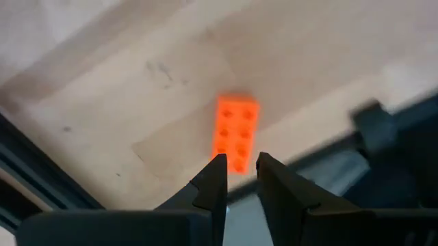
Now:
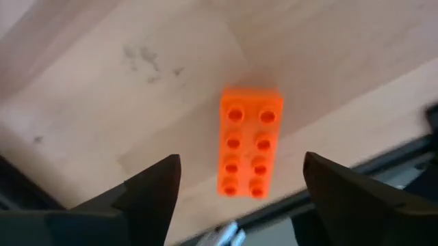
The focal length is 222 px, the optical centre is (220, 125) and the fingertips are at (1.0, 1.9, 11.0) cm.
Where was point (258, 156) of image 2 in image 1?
[241, 143]
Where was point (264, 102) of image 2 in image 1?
[247, 106]
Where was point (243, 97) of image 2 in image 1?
[233, 102]
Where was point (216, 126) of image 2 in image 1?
[212, 122]
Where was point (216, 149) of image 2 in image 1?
[211, 138]
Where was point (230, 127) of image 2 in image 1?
[222, 123]
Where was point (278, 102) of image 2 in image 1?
[256, 106]
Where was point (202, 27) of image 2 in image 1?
[205, 51]
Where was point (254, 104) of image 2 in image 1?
[240, 107]
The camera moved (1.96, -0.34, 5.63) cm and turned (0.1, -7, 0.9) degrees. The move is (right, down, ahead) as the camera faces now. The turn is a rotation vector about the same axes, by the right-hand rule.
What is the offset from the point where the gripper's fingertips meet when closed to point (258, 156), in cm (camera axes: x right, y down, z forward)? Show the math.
Match in image 1: (241, 143)
Lens distortion: small
Corrected for the turn = (241, 143) rotated by (-0.1, 7, -0.9) degrees = (269, 143)
Shift in y = 143 - 156 = -13 px
Pixels from centre = 143 - 125 = 18 px
Depth = (focal length * move down - pixels from centre * move ahead) / shift = (222 * (-0.34) - 18 * 5.63) / (-13) = (-75.48 - 101.34) / (-13) = -176.82 / (-13) = 13.6 cm
Right of the camera = (x - centre x) * depth / focal length = (258 - 220) * 13.6 / 222 = 2.3 cm
Down from the camera = (y - centre y) * depth / focal length = (156 - 125) * 13.6 / 222 = 1.9 cm
Offset = (right, down, depth) - fingertips = (2.3, 1.9, 13.6) - (1.0, 1.9, 11.0) = (1.3, 0.0, 2.6) cm
Would closing now pinch that exact spot? no
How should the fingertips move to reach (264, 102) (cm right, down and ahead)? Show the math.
Match in image 1: (247, 106)
Lens distortion: small, but the point shifts too little to triangulate reliably
Depth ≈ 12.6 cm
Right of the camera = (x - centre x) * depth / focal length = (264 - 220) * 12.6 / 222 = 2.5 cm
Down from the camera = (y - centre y) * depth / focal length = (102 - 125) * 12.6 / 222 = -1.3 cm
Offset = (right, down, depth) - fingertips = (2.5, -1.3, 12.6) - (1.0, 1.9, 11.0) = (1.5, -3.2, 1.6) cm
Would closing now pinch that exact spot? no
